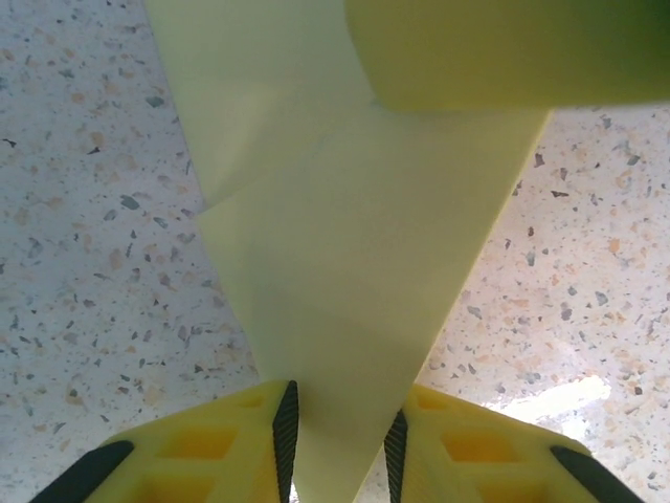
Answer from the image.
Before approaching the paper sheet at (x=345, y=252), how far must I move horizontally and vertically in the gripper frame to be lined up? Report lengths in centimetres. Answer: 0.1 cm right and 2.8 cm up
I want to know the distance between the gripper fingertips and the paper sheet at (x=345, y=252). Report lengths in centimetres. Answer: 3.4 cm
